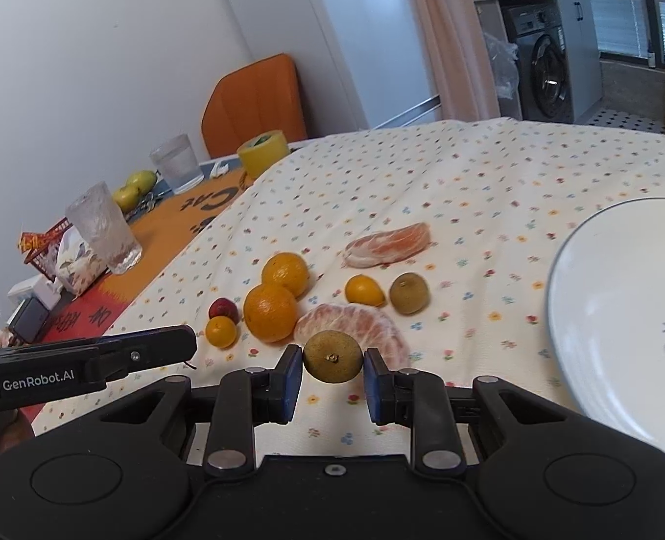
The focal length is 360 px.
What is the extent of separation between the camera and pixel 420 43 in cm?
97.5

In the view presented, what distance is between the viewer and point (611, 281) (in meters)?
0.178

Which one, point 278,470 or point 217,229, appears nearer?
point 278,470

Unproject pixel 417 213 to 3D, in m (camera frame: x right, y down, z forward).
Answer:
(0.079, -0.052, 0.330)

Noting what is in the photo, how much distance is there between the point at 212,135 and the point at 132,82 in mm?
373

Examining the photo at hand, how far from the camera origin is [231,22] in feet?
3.628

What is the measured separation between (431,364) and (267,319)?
11.3 centimetres

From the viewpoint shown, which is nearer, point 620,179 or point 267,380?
point 267,380

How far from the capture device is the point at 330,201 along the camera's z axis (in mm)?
406

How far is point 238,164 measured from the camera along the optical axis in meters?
0.662

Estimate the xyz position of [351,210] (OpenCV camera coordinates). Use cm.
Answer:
(2.0, -6.2, 37.4)

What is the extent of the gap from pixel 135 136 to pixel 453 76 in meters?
1.106

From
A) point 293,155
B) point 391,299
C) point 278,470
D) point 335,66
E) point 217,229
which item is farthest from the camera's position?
point 335,66

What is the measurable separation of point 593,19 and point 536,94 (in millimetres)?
1124

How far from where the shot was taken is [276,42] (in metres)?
1.022

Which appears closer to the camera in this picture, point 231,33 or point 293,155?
point 293,155

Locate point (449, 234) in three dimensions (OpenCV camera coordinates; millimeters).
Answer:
(96, -29, 288)

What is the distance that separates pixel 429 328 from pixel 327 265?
118 mm

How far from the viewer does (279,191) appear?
18.02 inches

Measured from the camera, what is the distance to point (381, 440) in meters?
0.179

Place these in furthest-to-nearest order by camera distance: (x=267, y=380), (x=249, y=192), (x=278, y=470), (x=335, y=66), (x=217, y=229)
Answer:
1. (x=335, y=66)
2. (x=249, y=192)
3. (x=217, y=229)
4. (x=267, y=380)
5. (x=278, y=470)

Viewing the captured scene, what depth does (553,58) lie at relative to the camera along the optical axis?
4.419 feet

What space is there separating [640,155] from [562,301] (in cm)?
28.0
